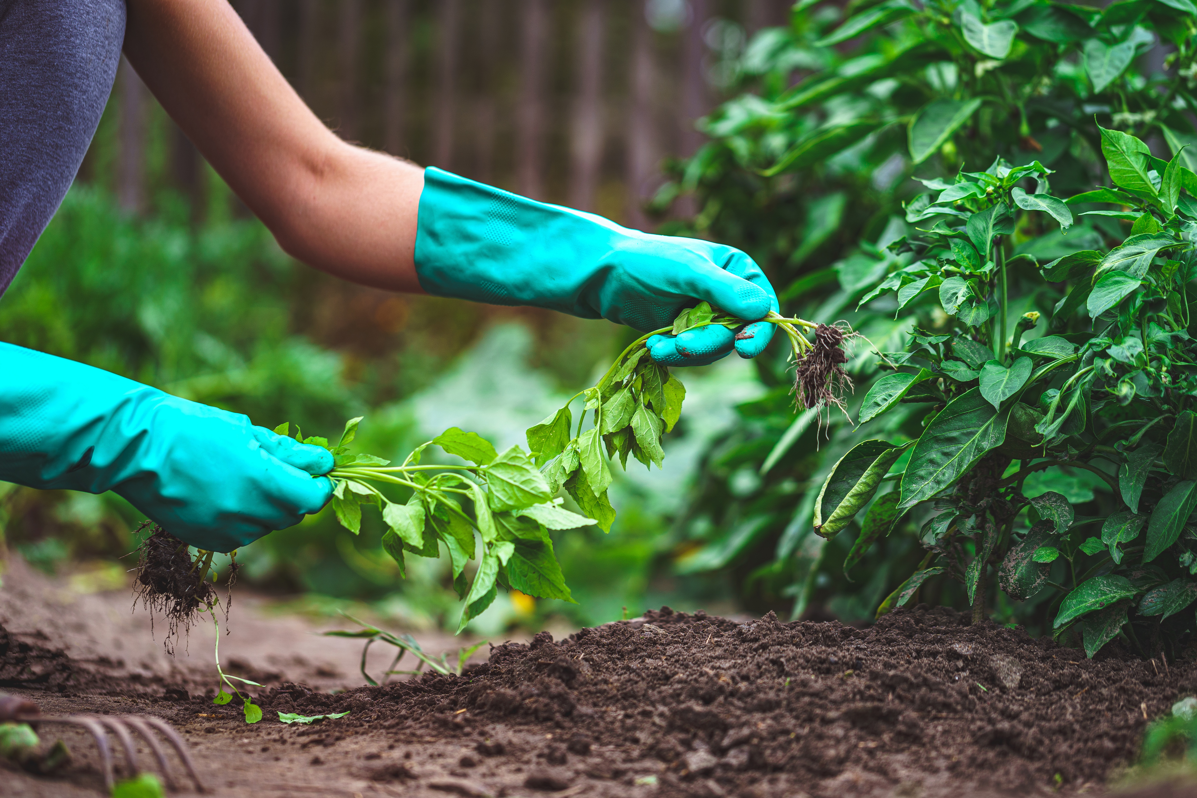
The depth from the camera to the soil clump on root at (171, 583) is 28 inches.
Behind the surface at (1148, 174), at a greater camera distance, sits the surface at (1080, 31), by 5 inches.
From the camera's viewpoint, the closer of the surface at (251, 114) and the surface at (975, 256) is the surface at (975, 256).
